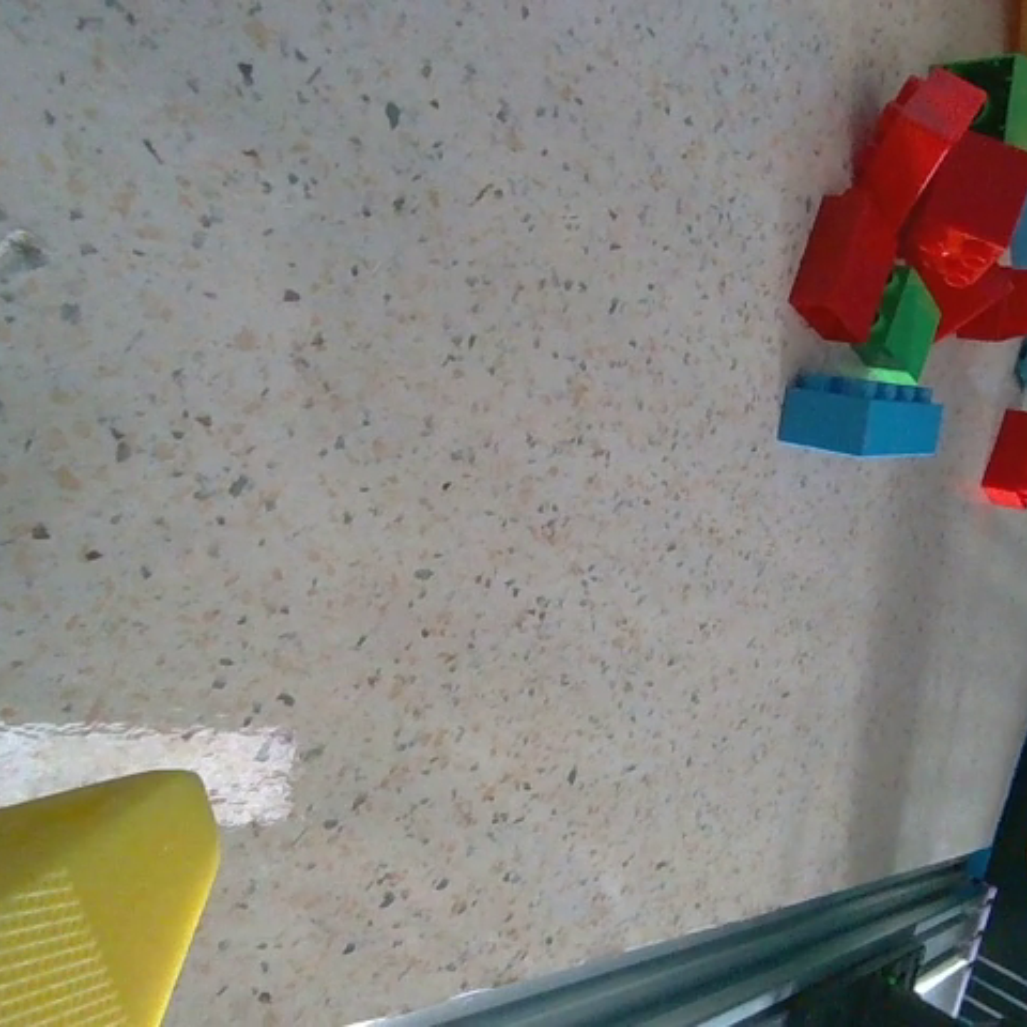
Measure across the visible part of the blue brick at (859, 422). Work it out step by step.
Real span ≈ 2.3 cm
Endpoints: (856, 454), (865, 382)
Span in the image = √((865 - 856)² + (454 - 382)²) = 73 px
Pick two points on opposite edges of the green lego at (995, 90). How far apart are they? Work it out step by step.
Real span ≈ 2.8 cm
Endpoints: (995, 56), (995, 138)
Span in the image = 138 - 56 = 82 px
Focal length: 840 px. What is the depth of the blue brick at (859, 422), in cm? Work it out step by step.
Depth = focal length · real span / span in the image = 840 · 2.3 / 73 = 26.5 cm
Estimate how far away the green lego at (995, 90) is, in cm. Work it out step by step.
Depth = focal length · real span / span in the image = 840 · 2.8 / 82 = 28.7 cm
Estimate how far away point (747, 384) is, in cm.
26.4
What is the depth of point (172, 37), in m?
0.125
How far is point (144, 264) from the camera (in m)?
0.129
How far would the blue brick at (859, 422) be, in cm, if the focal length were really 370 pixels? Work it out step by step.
Depth = focal length · real span / span in the image = 370 · 2.3 / 73 = 11.7 cm
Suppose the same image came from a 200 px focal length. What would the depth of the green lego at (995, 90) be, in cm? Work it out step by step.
Depth = focal length · real span / span in the image = 200 · 2.8 / 82 = 6.8 cm
